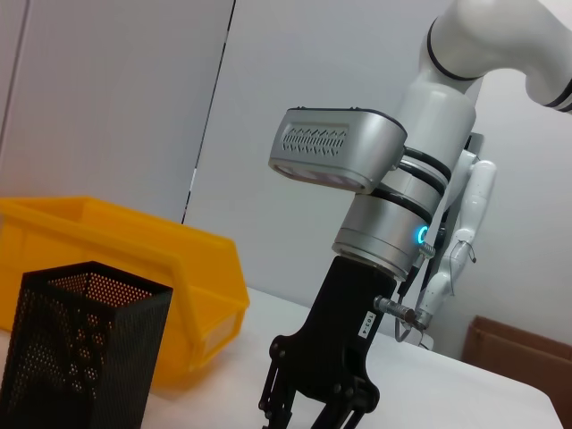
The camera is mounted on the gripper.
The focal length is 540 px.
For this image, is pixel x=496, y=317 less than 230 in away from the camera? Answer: Yes
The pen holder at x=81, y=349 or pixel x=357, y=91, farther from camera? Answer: pixel x=357, y=91
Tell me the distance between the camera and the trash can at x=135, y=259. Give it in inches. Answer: 18.1
